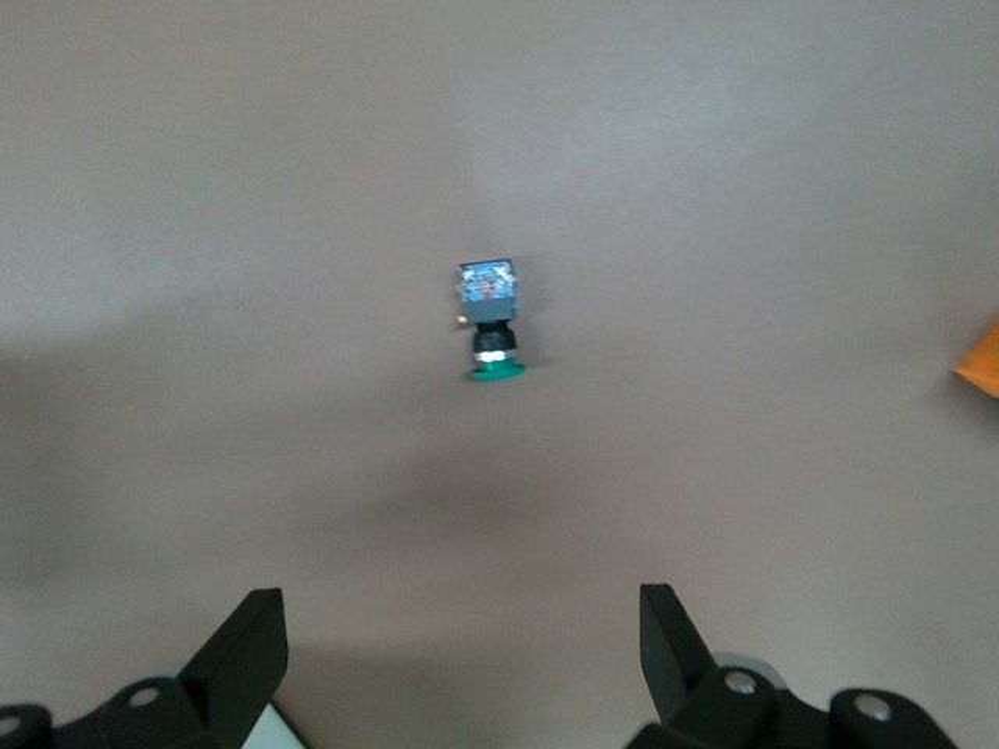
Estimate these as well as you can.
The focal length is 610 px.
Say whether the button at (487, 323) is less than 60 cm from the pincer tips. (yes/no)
Yes.
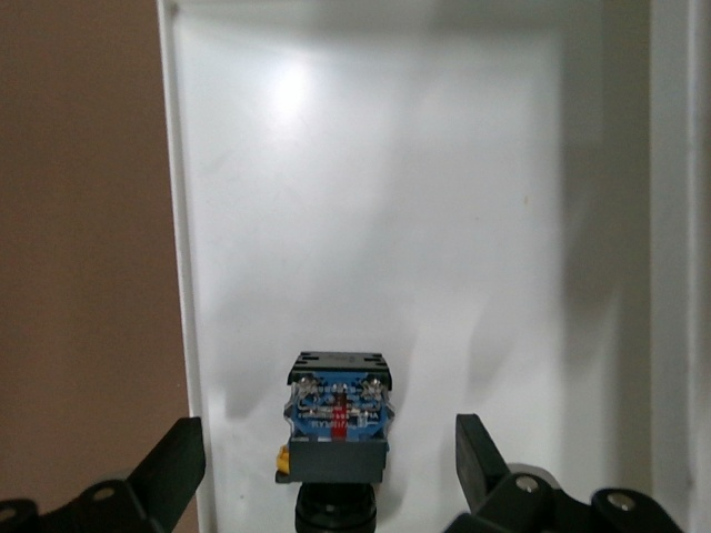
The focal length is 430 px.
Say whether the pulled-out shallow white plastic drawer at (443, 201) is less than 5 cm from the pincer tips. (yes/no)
No.
